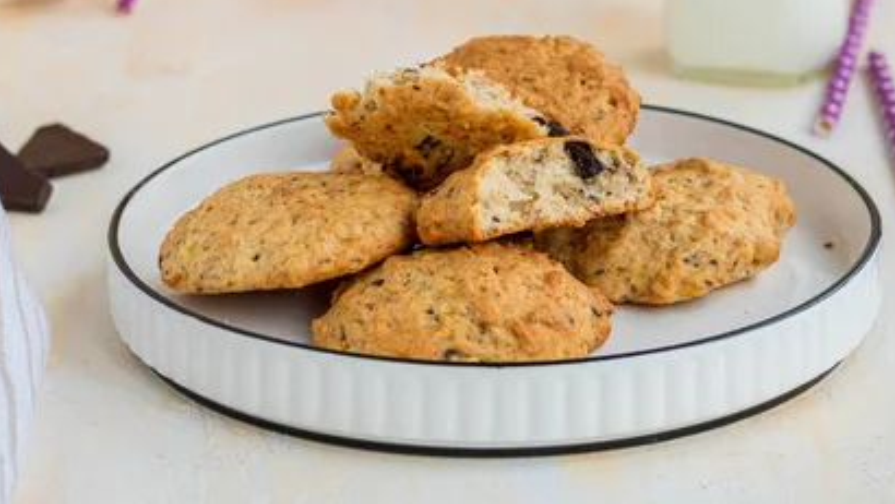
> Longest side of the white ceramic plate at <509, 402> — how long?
0.19 m
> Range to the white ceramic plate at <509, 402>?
0.76 m
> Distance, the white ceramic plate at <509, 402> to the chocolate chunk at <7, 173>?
0.23 m
